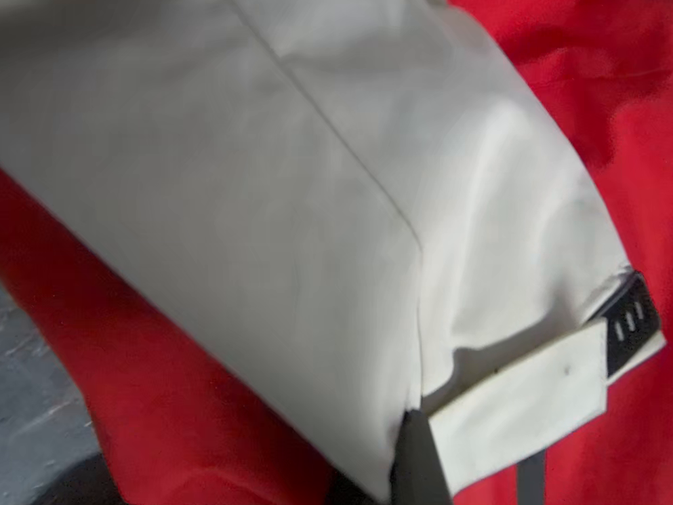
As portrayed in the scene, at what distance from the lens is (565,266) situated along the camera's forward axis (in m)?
0.117

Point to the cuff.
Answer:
(516, 399)

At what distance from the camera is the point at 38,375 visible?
0.542 feet

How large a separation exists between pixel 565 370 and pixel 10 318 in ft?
0.540

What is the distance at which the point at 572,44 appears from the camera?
0.534ft

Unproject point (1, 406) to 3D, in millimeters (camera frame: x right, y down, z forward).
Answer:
(-102, 42, 160)

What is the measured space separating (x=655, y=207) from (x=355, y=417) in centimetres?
16.8

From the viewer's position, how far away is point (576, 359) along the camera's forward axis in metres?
0.112

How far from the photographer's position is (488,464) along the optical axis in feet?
0.348

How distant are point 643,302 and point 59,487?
0.641ft

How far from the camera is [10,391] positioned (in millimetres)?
161

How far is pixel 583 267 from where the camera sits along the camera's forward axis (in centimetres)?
12.0

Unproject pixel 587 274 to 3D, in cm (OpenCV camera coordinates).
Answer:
(6.9, 0.5, 12.0)

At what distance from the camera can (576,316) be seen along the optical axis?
0.377 ft
